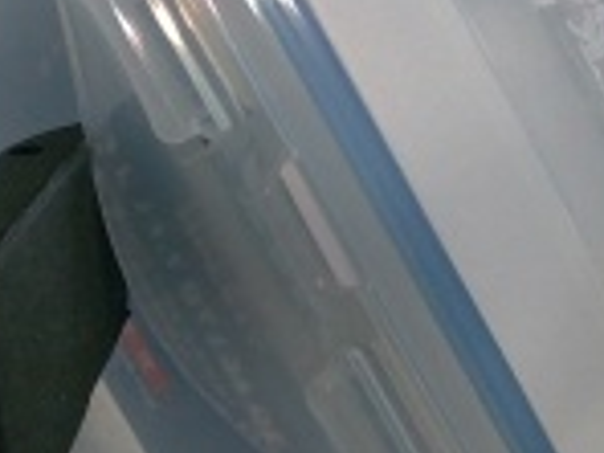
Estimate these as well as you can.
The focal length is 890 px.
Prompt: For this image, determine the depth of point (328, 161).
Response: Roughly 3.2 inches.

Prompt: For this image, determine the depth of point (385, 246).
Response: Roughly 3.1 inches.

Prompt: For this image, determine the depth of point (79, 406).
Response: Roughly 3.5 inches.

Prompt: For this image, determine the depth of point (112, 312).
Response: Roughly 3.8 inches.

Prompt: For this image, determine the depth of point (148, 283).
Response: Roughly 3.8 inches.

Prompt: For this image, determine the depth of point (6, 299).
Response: Roughly 2.8 inches.

